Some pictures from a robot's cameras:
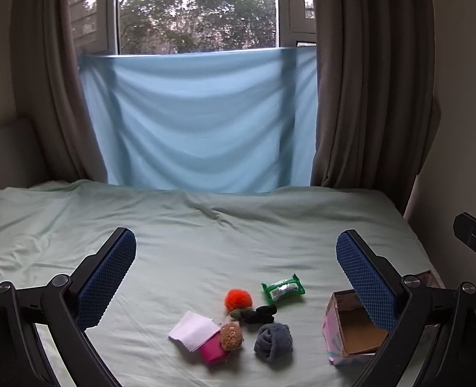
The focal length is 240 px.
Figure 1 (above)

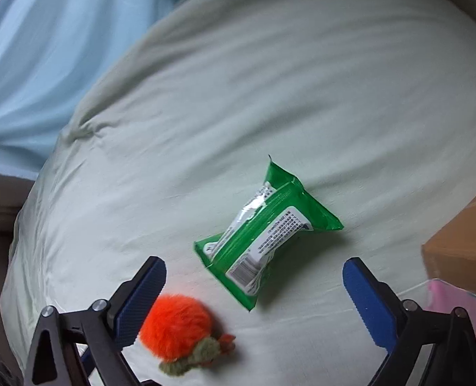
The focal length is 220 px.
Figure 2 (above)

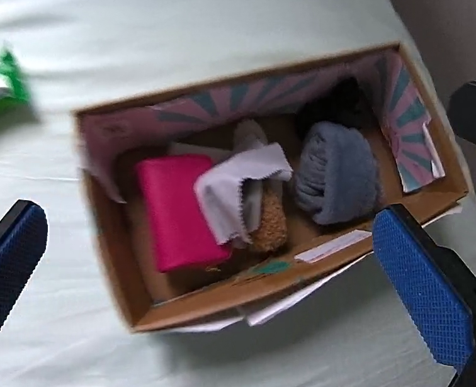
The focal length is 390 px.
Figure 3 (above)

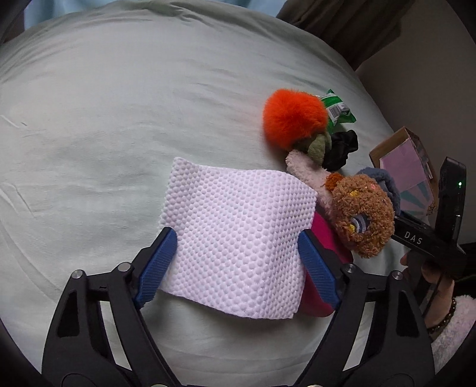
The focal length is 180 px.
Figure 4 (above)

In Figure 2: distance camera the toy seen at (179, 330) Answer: 13.6 cm
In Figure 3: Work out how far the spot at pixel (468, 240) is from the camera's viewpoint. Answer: 38.2 cm
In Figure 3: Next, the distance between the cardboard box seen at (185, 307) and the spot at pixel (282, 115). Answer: 20.0 cm
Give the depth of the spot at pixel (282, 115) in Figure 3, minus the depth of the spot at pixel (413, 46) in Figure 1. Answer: -27.7 cm
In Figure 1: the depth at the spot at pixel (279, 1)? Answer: 82.9 cm
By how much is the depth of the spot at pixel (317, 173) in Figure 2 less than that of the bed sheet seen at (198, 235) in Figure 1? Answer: 61.9 cm
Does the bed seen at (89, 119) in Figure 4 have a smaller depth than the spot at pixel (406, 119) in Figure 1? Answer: Yes
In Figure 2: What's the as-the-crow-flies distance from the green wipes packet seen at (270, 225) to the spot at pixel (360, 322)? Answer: 10.7 cm
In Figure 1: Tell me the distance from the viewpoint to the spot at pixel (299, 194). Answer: 91.5 cm
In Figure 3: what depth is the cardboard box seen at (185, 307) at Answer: 26.4 cm
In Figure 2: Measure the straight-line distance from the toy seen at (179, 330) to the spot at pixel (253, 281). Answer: 7.3 cm
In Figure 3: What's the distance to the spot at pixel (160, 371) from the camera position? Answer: 29.6 cm
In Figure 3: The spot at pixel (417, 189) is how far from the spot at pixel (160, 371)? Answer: 28.2 cm
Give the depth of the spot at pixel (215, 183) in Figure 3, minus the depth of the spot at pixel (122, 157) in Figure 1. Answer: -86.8 cm
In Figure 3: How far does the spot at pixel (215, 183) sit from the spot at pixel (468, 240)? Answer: 29.8 cm
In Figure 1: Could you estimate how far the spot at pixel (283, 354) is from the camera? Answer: 39.8 cm
